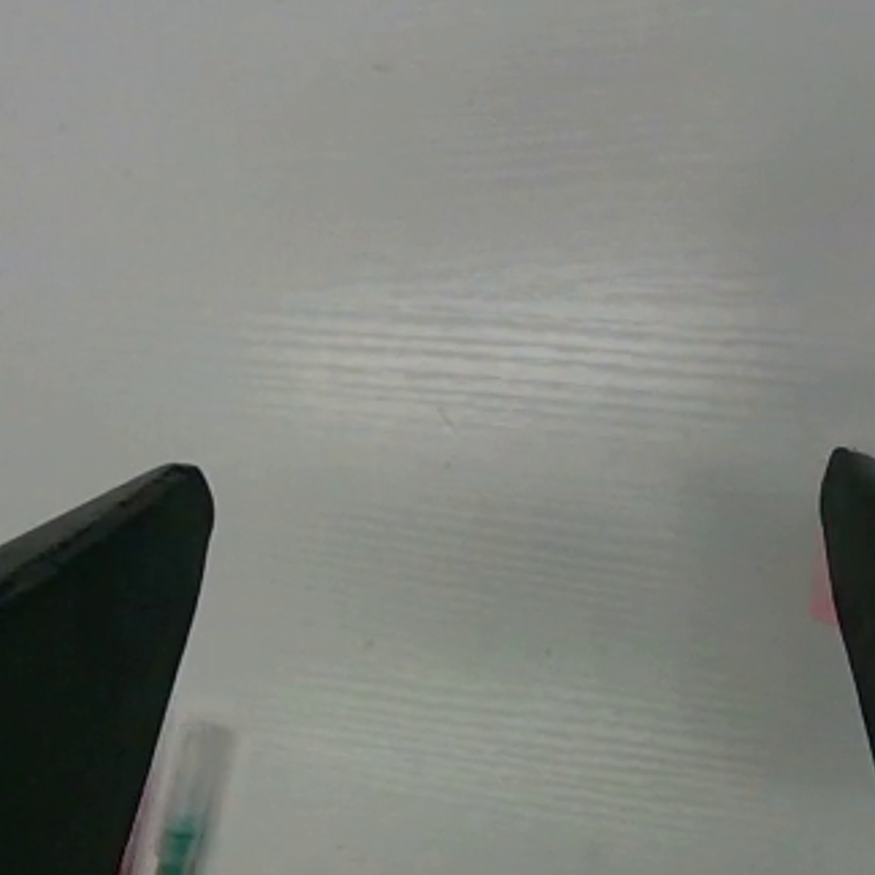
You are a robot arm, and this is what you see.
<question>Please say if the blue pen is on the left or right of the tool.
A. left
B. right</question>
<answer>A</answer>
<question>Work out how far the blue pen is from the camera's viewpoint.
A. 20.6 inches
B. 12.7 inches
C. 7.8 inches
D. 4.8 inches</question>
<answer>B</answer>
